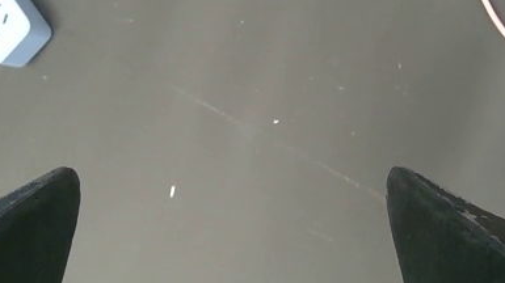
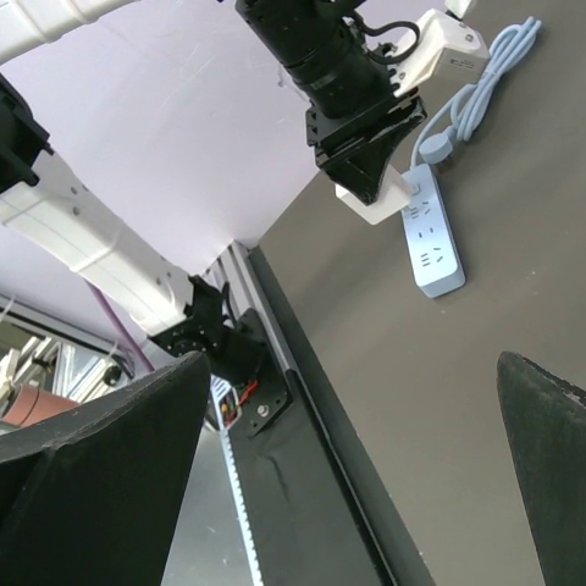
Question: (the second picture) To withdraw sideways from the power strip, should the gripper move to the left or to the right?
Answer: left

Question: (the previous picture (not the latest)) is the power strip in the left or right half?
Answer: left

